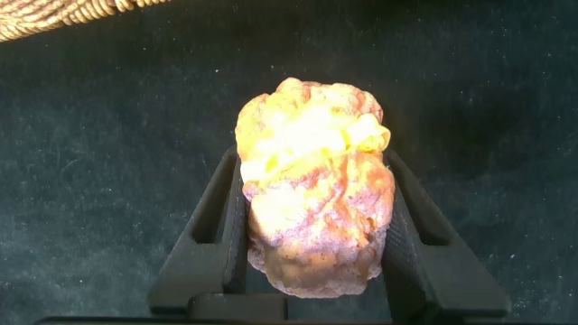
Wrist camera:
The lumpy tan-brown bun length? Answer: 7.1 centimeters
Can you estimate how wide the lumpy tan-brown bun actually is? Answer: 4.7 centimeters
i need the depth for the lumpy tan-brown bun Answer: 9.1 centimeters
